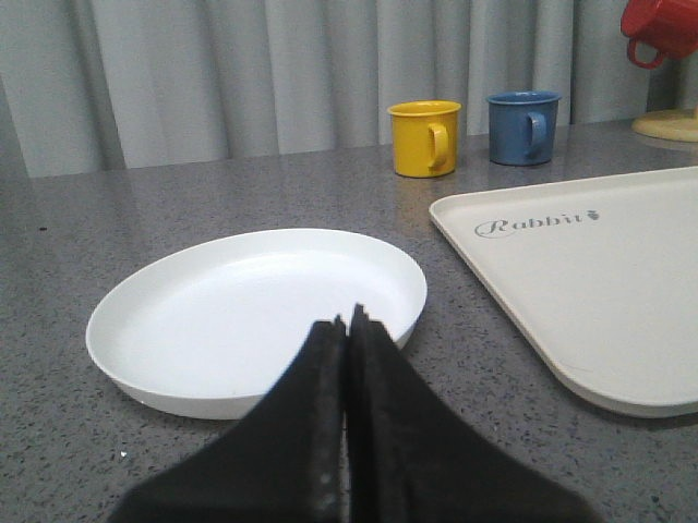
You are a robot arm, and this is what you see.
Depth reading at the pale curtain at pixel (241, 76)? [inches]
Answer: 27.3 in
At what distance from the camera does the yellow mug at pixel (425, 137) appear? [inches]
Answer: 21.4 in
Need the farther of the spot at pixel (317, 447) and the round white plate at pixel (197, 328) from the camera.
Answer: the round white plate at pixel (197, 328)
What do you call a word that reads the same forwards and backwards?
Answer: A palindrome
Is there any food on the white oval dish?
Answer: No, it's empty.
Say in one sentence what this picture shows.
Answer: A dark gripper is over a grey speckled surface with pale dishware in front and some bright mugs behind.
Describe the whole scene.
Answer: A speckled grey surface holds a white oval dish on the left and a cream tray or board with rounded corners on the right. Colourful mugs stand or hang towards the back, in front of a pale, pleated backdrop. The dark shape of a gripper reaches in from the bottom edge.
